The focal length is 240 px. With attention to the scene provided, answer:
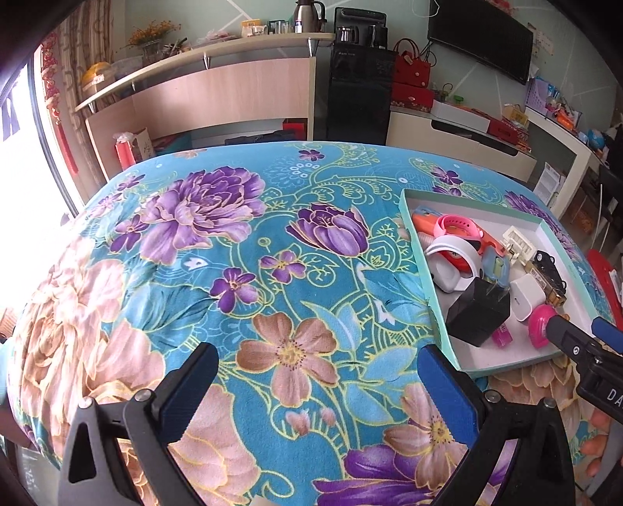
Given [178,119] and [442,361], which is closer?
[442,361]

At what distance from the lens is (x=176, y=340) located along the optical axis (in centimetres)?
17.2

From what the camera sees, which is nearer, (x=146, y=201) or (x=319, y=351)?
(x=319, y=351)

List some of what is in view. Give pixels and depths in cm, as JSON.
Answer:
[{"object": "tray", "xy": [423, 272], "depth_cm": 21.0}, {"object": "cloth", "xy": [217, 248], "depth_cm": 23.8}]

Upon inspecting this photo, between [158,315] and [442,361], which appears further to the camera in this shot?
[158,315]

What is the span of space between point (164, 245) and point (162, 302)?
8.7cm

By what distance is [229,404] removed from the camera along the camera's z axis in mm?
144

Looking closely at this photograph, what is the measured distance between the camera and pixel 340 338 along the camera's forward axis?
0.595ft

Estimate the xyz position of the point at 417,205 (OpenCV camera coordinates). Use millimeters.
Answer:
(135, -92, 288)

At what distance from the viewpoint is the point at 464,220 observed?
23.2 cm

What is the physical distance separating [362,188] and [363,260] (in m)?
0.136

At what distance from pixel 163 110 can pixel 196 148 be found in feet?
1.454

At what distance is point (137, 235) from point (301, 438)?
30.4 cm

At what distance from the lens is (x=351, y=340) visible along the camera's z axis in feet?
0.592

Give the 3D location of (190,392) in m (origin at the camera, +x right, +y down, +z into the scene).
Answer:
(-0.050, 0.046, 0.076)

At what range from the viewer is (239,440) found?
0.421 ft

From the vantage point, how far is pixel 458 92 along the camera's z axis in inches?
43.84

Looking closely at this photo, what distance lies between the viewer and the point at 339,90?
0.954 metres
